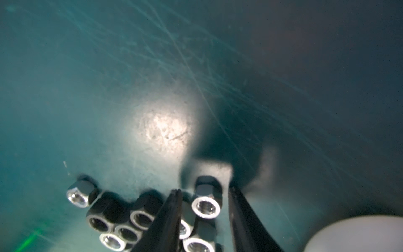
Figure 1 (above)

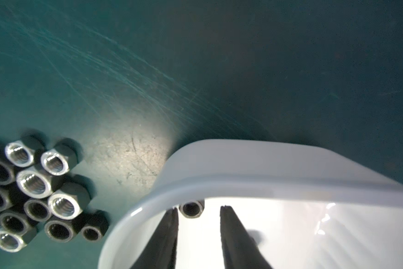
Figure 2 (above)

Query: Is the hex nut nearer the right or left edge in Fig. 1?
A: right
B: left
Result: B: left
